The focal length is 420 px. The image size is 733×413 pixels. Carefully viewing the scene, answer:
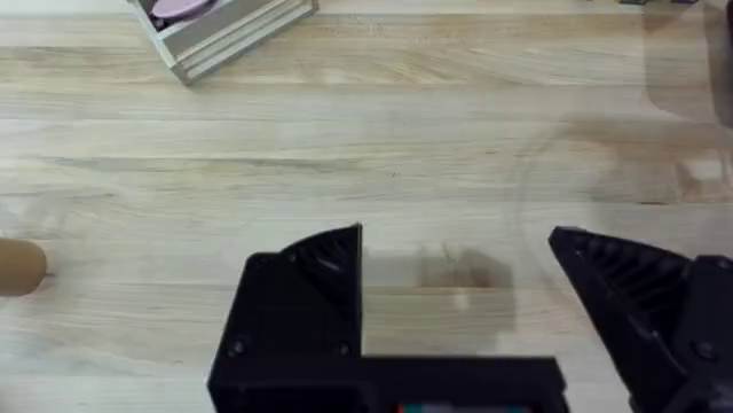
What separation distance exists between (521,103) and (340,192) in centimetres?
23.0

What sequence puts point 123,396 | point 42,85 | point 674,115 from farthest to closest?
point 42,85 > point 674,115 > point 123,396

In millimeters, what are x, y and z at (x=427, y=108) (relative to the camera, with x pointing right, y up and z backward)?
(74, 117, -479)

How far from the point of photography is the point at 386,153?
0.468 metres

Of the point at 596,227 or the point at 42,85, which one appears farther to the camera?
the point at 42,85

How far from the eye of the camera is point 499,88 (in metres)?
0.481

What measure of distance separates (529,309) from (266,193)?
1.000 ft

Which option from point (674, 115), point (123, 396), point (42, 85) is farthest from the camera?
point (42, 85)

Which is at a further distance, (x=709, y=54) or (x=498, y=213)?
(x=709, y=54)

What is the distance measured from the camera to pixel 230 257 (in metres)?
0.446

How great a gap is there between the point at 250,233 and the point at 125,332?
16.1 centimetres

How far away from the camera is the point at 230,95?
49.0cm

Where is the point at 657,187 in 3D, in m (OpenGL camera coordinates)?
(0.320, 0.025, -0.452)

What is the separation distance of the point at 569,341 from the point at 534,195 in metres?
0.153

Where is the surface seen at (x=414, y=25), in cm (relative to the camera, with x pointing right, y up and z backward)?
(6.1, 22.2, -50.3)

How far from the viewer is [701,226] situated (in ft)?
1.449

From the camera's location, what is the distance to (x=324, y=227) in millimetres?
449

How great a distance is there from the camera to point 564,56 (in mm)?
488

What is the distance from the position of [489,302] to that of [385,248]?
0.396ft

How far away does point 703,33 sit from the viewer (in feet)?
1.611

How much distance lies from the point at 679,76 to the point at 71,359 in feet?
2.405

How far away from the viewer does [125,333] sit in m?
0.432

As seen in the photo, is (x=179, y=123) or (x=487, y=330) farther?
(x=179, y=123)
